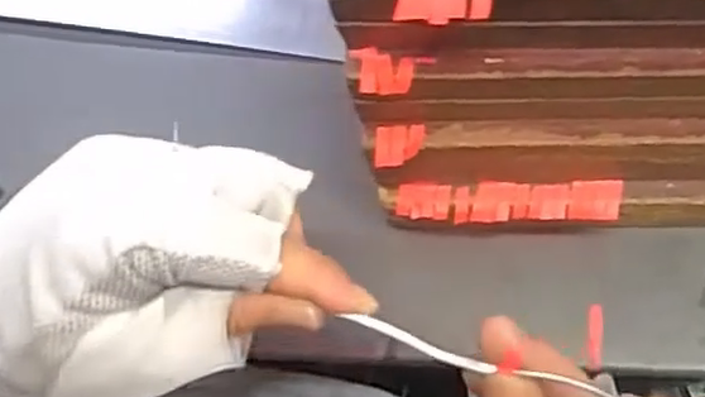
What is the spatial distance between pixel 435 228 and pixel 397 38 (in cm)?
11.8

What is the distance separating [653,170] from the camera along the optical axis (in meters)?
0.305

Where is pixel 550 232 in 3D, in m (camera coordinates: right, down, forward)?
(0.088, 0.015, 0.349)

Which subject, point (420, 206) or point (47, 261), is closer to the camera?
point (47, 261)

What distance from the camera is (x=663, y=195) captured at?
309mm

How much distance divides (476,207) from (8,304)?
0.170 metres

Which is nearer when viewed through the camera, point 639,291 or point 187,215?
point 187,215

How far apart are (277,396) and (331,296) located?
1.050 ft

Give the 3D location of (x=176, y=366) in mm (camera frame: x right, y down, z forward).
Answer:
(-48, 47, 239)

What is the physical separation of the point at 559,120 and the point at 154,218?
0.147 meters

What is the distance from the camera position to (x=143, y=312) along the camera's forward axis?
0.234m

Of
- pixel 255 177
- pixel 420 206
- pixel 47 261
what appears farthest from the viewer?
pixel 420 206

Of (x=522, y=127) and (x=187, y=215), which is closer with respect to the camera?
(x=187, y=215)

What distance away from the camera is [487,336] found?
216mm

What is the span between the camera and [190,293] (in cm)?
23.9

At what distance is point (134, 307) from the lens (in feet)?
0.763

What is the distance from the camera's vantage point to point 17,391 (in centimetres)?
23.7

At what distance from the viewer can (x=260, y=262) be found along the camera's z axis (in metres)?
0.226

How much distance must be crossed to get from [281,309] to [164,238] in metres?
0.042

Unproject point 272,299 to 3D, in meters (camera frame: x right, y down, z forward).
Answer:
(-0.022, 0.029, 0.240)

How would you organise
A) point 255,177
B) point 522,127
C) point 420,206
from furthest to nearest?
point 420,206 > point 522,127 > point 255,177

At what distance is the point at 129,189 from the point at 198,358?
0.052 metres

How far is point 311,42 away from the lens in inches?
15.63
